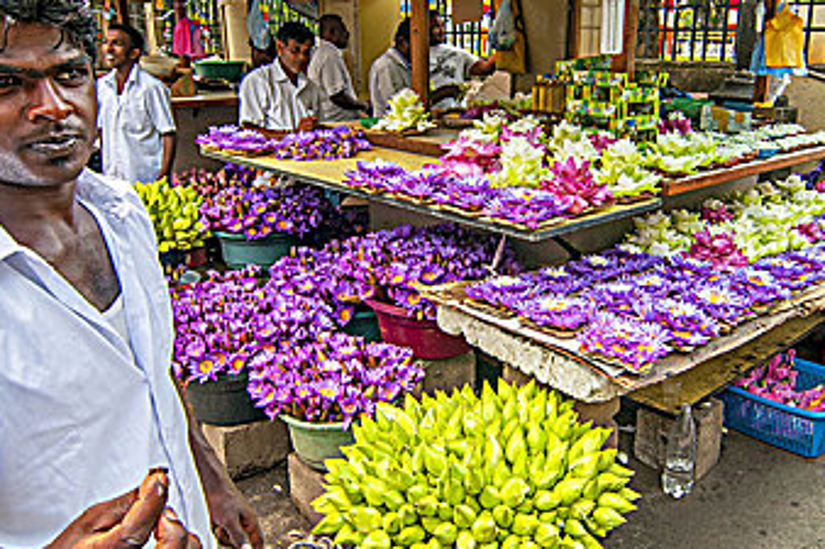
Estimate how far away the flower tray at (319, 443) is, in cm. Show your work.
Edge pixels: (279, 419), (351, 429)
Actual span ≈ 30.5 cm
Apparent span = √((351 − 279)² + (429 − 419)²) = 73 px
Focal length ≈ 750 px
Depth = focal length × actual span ÷ apparent span = 750 × 30.5 ÷ 73 = 313.4 cm
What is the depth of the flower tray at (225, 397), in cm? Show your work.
Edge pixels: (195, 418), (262, 410)
Actual span ≈ 31.2 cm
Apparent span = √((262 − 195)² + (418 − 410)²) = 67 px
Depth = focal length × actual span ÷ apparent span = 750 × 31.2 ÷ 67 = 349.3 cm
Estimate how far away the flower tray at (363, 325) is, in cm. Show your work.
Edge pixels: (341, 329), (380, 329)
Actual span ≈ 20.8 cm
Apparent span = 380 − 341 = 39 px
Depth = focal length × actual span ÷ apparent span = 750 × 20.8 ÷ 39 = 400.0 cm
